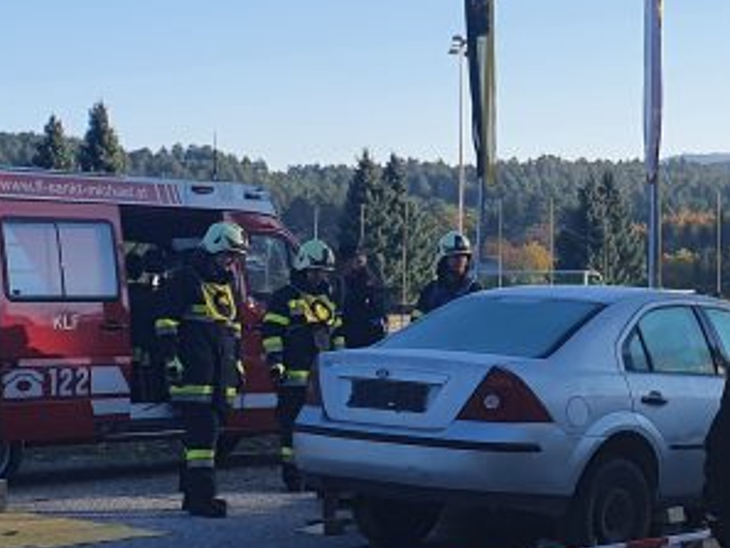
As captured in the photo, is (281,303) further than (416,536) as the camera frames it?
Yes

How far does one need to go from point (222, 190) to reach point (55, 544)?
6.16 m

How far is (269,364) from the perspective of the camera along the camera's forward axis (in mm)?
15448

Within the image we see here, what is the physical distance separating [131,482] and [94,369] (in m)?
1.03

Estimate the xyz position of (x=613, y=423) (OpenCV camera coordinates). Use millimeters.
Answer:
(1375, 833, 10141)

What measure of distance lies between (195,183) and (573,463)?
24.4 feet

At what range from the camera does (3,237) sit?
1463cm

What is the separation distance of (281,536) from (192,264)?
6.99 ft

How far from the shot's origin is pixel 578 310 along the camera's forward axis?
10615mm

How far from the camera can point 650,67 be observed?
761 inches

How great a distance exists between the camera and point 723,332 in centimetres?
1126

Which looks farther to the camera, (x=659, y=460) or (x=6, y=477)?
(x=6, y=477)

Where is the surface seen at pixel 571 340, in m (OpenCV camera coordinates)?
(1.16, 0.38, 10.29)

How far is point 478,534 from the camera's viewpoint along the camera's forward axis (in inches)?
466

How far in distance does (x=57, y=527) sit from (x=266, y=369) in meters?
4.04

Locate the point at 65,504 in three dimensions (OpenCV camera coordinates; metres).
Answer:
(-2.14, 1.66, 13.67)

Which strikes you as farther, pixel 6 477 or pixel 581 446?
pixel 6 477

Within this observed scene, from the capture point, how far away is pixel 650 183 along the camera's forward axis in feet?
63.8

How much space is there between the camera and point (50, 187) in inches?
598

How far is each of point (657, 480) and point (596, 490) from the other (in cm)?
57

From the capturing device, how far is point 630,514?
10410 millimetres
